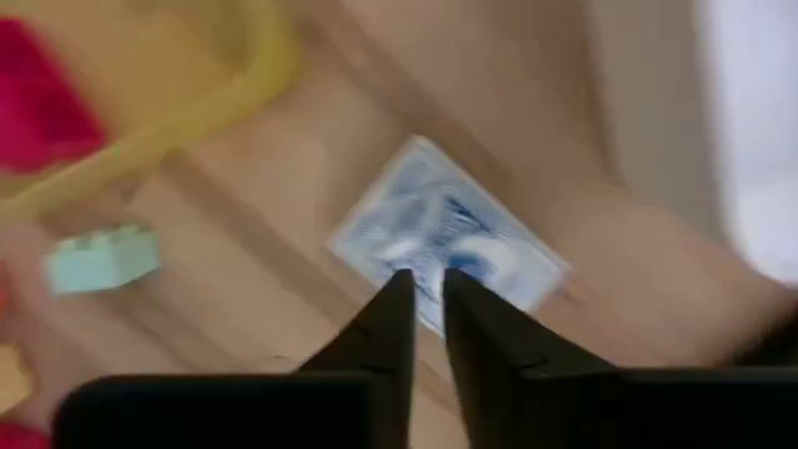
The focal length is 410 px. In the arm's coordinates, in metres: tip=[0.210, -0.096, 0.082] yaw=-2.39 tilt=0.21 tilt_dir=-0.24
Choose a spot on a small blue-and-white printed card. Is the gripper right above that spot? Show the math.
Small blue-and-white printed card: pixel (445, 240)
Going straight down, the gripper lands at: (441, 225)
Gap right in the picture ≈ 0.002 m
Gap up in the picture ≈ -0.007 m
Picture right, in the arm's axes = (cos(yaw), sin(yaw)) = (cos(-2.39), sin(-2.39)) = (-0.731, -0.683)
Picture up, in the arm's axes = (-sin(yaw), cos(yaw)) = (0.683, -0.731)
Move = gap right × picture right + gap up × picture up = 0.002 × (-0.731, -0.683) + (-0.007) × (0.683, -0.731) = (-0.006, 0.004) m
Goal = tip + move = (0.210, -0.096) + (-0.006, 0.004) = (0.204, -0.092) m
Length of the move = √((-0.006)² + 0.004²) = 0.007 m
Lined up (within 0.02 m)? 0.007 < 0.02, so yes
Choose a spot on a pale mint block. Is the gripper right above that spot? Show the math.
Pale mint block: pixel (105, 257)
Going straight down, the gripper lands at: (441, 225)
Gap right in the picture ≈ -0.158 m
Gap up in the picture ≈ -0.012 m
Picture right, in the arm's axes = (cos(yaw), sin(yaw)) = (cos(-2.39), sin(-2.39)) = (-0.731, -0.683)
Picture up, in the arm's axes = (-sin(yaw), cos(yaw)) = (0.683, -0.731)
Move = gap right × picture right + gap up × picture up = -0.158 × (-0.731, -0.683) + (-0.012) × (0.683, -0.731) = (0.107, 0.117) m
Goal = tip + move = (0.210, -0.096) + (0.107, 0.117) = (0.317, 0.021) m
Length of the move = √(0.107² + 0.117²) = 0.159 m
Lined up (within 0.02 m)? 0.159 ≥ 0.02, so no
